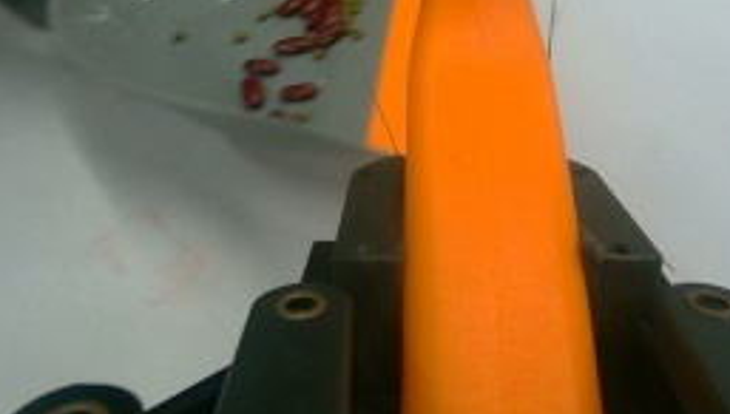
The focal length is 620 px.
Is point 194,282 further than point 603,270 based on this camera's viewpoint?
Yes

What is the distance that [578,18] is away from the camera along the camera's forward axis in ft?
0.980

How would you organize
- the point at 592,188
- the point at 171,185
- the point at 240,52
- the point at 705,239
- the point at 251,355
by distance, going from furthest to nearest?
the point at 240,52, the point at 171,185, the point at 705,239, the point at 592,188, the point at 251,355

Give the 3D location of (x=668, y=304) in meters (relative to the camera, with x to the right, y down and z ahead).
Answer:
(0.035, 0.011, 0.069)

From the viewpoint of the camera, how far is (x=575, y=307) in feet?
0.240

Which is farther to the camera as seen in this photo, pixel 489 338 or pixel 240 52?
pixel 240 52

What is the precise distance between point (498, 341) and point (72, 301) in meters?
0.210

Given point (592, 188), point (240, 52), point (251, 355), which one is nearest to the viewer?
point (251, 355)

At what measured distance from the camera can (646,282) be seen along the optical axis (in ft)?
0.243

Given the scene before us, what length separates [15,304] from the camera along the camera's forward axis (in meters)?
0.243

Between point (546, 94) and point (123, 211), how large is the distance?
0.703ft

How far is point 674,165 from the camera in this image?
0.787 ft

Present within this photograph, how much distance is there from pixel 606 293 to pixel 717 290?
1.3 centimetres

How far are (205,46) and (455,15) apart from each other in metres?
0.226

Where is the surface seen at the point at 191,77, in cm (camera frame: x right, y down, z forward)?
(-7.9, -6.0, 28.8)

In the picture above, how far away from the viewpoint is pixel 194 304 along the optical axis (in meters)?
0.232

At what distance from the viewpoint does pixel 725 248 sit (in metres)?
0.216

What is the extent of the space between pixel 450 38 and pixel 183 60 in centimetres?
22.7

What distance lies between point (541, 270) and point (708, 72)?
0.245 meters

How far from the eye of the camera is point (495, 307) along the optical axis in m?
0.074

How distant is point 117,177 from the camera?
27.4 centimetres

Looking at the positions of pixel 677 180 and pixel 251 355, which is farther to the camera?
pixel 677 180

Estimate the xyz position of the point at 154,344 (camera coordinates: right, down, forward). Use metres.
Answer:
(-0.073, 0.048, 0.225)
